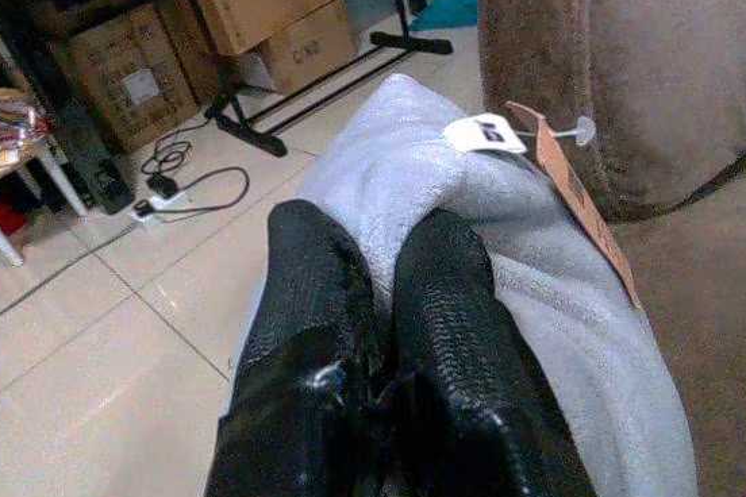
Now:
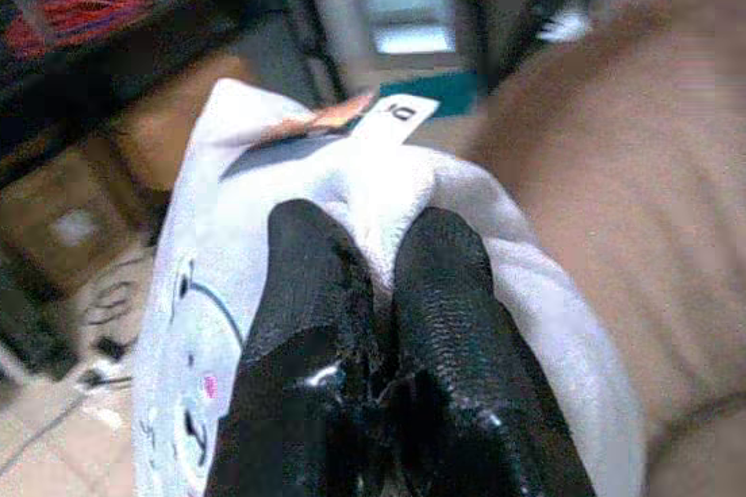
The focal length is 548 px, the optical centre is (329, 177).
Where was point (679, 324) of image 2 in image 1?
out of view
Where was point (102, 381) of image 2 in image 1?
[155, 210]
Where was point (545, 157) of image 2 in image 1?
out of view
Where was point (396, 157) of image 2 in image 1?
moved
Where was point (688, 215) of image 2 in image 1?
out of view
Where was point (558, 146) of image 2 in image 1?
out of view
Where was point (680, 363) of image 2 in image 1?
out of view
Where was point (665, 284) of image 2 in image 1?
out of view
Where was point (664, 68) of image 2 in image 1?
out of view
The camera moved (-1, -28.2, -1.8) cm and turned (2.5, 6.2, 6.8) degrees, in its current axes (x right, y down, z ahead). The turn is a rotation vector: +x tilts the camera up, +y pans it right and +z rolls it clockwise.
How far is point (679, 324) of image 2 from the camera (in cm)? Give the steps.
Match in image 1: out of view, so can't triangulate
Depth ≈ 44.6 cm
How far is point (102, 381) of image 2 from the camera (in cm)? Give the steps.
Match in image 1: (155, 210)
Lens distortion: small
With the camera's turn undone = (155, 210) rotated by (-2.5, -6.2, -6.8) degrees = (93, 261)
Parallax in y = 261 − 381 = -120 px
Pixels from centre = 261 − 177 = 84 px
Depth = (focal length × move down − pixels from centre × move ahead) ÷ parallax = (548 × (-28.2) − 84 × (-1.8)) ÷ (-120) = (-15453.6 − (-151.2)) ÷ (-120) = -15302.4 ÷ (-120) = 127.5 cm
